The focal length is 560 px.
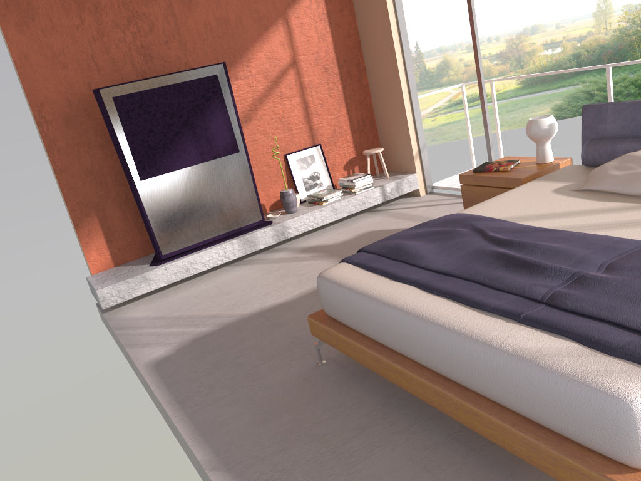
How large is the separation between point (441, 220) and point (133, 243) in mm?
3232

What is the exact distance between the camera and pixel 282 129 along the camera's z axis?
5.95 m

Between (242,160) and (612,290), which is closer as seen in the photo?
(612,290)

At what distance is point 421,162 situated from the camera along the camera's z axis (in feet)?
20.4

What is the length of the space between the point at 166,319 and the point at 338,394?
6.73ft

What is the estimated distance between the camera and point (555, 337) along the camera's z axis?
6.25 ft

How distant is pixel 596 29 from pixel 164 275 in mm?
21024

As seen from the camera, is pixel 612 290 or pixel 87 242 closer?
pixel 612 290

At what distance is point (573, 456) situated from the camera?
1724mm

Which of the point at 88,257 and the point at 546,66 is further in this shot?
the point at 546,66

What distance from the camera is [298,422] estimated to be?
2.74 m

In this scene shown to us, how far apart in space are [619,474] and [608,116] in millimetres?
2827

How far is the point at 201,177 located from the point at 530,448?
3930mm

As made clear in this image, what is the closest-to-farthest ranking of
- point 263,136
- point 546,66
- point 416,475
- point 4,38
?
point 416,475 → point 4,38 → point 263,136 → point 546,66

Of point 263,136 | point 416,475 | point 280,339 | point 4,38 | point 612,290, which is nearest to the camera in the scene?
point 612,290

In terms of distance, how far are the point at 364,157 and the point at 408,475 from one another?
4707 mm

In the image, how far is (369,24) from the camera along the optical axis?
238 inches

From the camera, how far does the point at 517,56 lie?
21.2 meters

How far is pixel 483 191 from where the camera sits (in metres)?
4.29

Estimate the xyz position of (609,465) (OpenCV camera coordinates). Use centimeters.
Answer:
(86, 67, 166)

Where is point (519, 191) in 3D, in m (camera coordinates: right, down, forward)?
(1.30, -0.32, 3.63)

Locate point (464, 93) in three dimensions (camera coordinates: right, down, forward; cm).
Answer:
(165, -170, 639)

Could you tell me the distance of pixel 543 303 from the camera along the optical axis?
6.93 ft
